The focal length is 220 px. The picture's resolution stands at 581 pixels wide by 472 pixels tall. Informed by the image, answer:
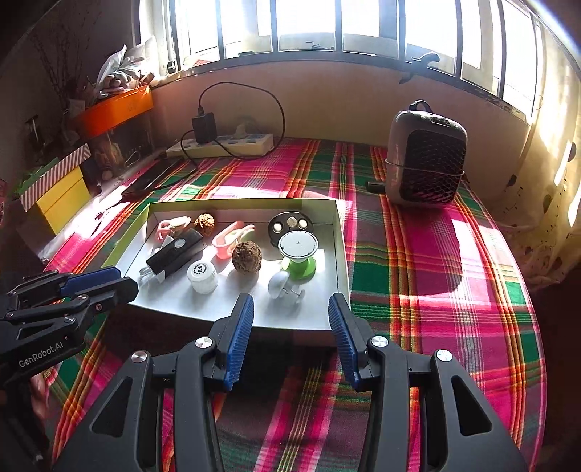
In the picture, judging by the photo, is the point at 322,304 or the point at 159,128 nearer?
the point at 322,304

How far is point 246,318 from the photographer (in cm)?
10.4

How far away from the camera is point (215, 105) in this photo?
475 mm

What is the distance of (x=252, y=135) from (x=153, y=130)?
1.150 ft

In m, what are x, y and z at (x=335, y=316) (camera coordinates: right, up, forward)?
(0.023, -0.036, 0.105)

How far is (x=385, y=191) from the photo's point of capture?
31.1cm

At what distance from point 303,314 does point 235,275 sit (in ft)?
0.249

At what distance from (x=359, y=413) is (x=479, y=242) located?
27.3 cm

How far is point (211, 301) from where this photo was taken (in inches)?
7.49

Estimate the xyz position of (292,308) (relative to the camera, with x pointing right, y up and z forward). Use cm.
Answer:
(0.3, -5.5, 18.4)

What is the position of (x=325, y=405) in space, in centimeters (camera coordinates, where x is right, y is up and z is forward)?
(2.5, -11.3, 12.5)

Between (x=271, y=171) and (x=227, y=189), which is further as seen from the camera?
(x=271, y=171)

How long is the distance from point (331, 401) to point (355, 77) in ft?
1.753

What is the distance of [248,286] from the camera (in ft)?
0.660

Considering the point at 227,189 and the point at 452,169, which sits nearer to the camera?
the point at 452,169

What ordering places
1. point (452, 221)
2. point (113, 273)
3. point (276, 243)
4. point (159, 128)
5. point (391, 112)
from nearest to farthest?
point (113, 273)
point (276, 243)
point (452, 221)
point (391, 112)
point (159, 128)

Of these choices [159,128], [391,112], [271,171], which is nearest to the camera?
[271,171]

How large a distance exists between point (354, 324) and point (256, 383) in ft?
0.323

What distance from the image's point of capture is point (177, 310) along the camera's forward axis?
18.3 cm

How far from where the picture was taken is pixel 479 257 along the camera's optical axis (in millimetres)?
209

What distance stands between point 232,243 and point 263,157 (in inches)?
10.05

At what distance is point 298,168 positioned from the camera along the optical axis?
374mm

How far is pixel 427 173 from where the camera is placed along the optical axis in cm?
23.5
